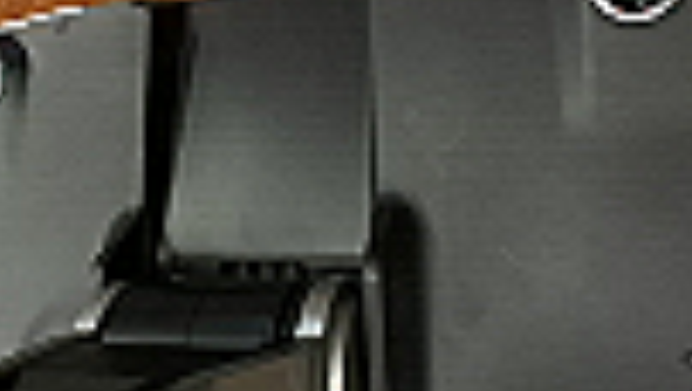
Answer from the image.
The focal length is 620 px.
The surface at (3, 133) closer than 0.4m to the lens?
no
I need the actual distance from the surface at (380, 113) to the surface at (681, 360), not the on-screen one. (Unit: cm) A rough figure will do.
roughly 23cm
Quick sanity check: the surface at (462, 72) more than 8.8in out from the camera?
yes
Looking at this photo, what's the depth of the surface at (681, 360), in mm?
roughly 358mm
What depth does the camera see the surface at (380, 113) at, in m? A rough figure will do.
roughly 0.42m
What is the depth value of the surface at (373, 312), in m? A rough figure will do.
roughly 0.37m
